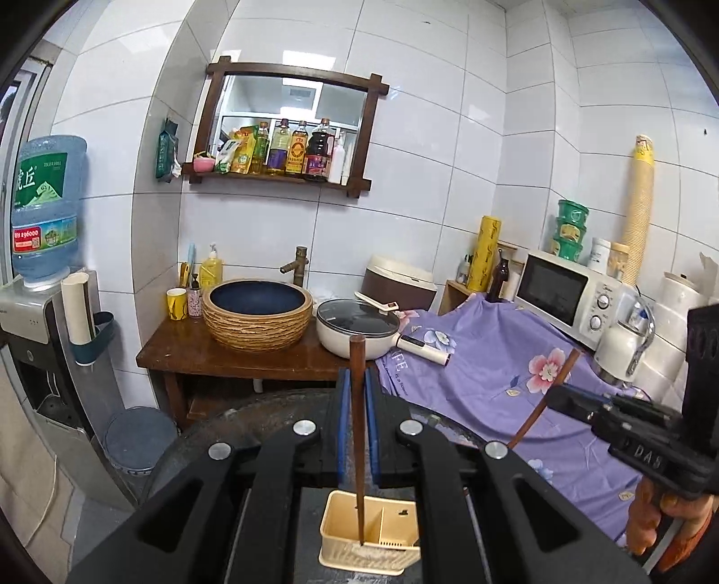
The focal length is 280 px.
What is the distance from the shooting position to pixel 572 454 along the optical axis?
517 millimetres

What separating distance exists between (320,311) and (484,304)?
0.695 m

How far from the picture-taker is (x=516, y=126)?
1057mm

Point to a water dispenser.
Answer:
(41, 315)

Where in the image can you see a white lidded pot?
(355, 328)

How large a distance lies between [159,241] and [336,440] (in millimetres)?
1041

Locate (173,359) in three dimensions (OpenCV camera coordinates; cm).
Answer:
(-57.4, 17.2, 69.8)

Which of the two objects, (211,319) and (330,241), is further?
(330,241)

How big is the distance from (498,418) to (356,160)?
1093 mm

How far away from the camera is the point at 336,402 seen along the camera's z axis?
0.308ft

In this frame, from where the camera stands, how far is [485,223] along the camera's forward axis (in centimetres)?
115.4

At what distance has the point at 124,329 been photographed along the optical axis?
66.0 cm

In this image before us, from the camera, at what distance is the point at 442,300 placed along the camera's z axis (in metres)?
1.428

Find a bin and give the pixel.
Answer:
[139,436]

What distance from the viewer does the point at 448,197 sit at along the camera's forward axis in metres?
1.229

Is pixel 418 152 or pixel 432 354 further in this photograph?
pixel 418 152

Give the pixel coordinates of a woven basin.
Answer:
(257, 315)

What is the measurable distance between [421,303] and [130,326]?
3.575 ft

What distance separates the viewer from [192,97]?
0.697 m

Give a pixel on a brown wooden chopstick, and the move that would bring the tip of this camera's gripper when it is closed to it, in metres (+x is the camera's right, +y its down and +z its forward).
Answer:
[356,355], offset (-0.001, -0.013, -0.013)

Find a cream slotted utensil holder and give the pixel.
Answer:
(387,553)

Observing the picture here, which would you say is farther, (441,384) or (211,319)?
(441,384)

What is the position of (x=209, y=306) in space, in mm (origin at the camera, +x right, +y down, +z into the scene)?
(-459, 7, 758)
